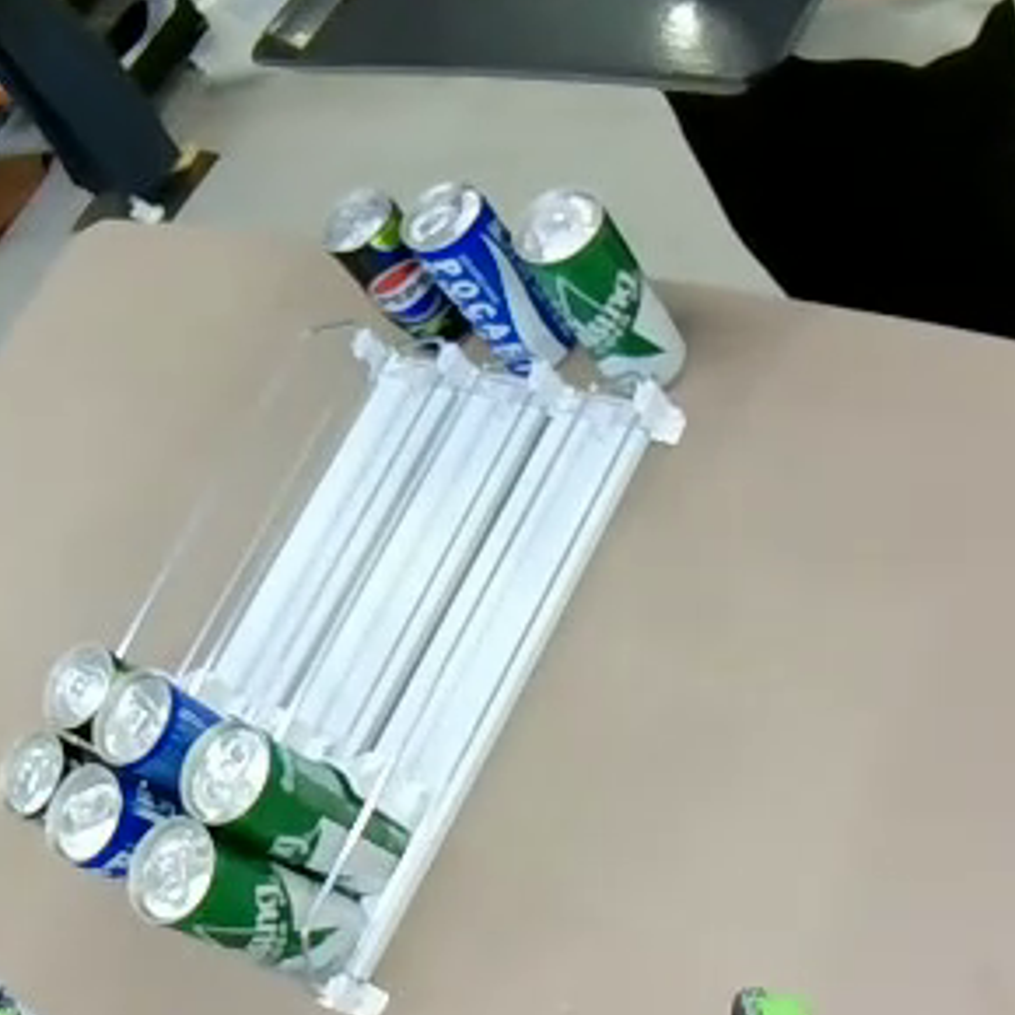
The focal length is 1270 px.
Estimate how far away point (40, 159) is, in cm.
311.4
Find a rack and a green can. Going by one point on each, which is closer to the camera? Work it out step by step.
Rack: pixel (386, 610), depth ≈ 75.7 cm
Green can: pixel (572, 246), depth ≈ 63.4 cm
Compare the depths: 63.4 < 75.7
Closer to the camera: green can
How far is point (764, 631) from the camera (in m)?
0.63
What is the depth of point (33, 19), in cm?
232.2
